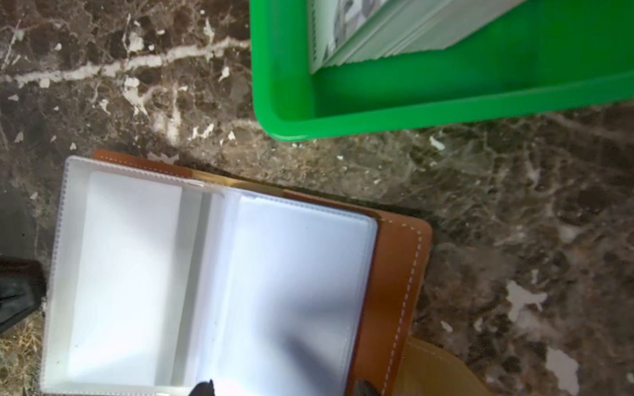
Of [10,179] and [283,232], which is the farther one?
[10,179]

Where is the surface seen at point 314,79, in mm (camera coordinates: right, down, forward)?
(-2, -45, 128)

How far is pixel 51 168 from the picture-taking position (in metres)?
0.16

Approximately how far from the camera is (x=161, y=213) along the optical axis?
0.392 ft

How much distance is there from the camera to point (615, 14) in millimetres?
109

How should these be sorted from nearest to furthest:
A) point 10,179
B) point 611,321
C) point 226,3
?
point 611,321 < point 226,3 < point 10,179

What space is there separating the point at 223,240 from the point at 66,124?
11.9cm

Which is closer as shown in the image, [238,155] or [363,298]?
[363,298]

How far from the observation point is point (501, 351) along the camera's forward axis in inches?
4.34

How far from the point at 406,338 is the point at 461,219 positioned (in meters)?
0.05

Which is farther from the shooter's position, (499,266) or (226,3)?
(226,3)

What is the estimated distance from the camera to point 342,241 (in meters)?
0.12

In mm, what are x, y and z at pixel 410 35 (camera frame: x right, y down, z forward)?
(29, -49, 108)

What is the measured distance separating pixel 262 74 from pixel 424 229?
0.248ft

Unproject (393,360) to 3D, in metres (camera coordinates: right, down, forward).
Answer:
(0.028, 0.057, 0.111)

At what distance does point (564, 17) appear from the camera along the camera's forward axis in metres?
0.11

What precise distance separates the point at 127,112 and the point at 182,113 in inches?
1.34

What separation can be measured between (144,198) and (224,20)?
0.08 meters

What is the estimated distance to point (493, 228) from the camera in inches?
4.46

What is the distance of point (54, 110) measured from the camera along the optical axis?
0.16 m

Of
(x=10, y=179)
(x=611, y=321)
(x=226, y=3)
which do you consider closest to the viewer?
(x=611, y=321)

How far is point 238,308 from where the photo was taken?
122 mm
